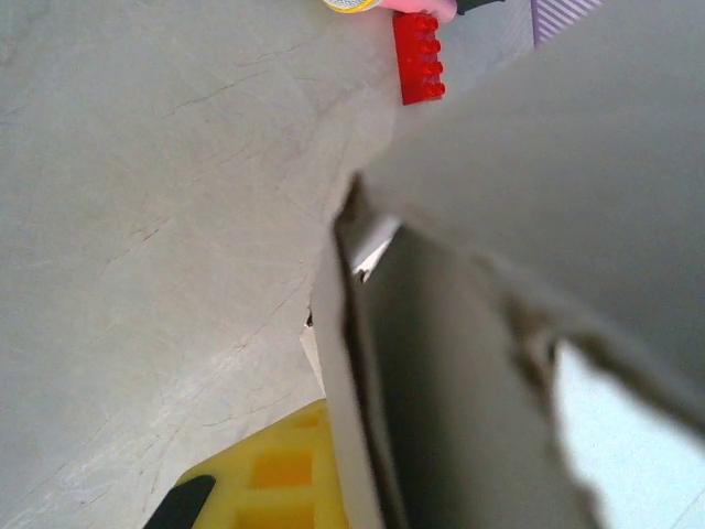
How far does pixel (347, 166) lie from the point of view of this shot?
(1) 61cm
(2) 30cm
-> 2
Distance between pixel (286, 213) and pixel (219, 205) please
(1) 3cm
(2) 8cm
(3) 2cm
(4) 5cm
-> 4
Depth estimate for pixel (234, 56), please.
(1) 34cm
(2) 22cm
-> 2
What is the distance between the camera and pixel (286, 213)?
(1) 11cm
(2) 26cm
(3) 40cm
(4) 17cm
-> 2
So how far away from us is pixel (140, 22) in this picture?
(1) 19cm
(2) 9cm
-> 1
